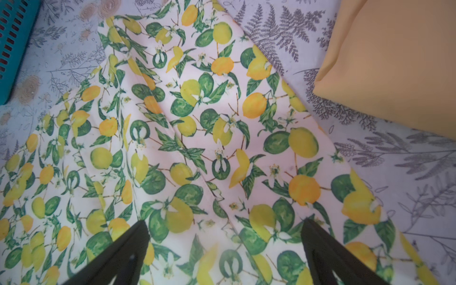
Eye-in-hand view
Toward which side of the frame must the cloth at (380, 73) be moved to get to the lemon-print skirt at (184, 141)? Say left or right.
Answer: Left
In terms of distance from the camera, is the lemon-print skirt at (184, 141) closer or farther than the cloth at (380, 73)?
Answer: Farther
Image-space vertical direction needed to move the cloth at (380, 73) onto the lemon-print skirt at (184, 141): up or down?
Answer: Down
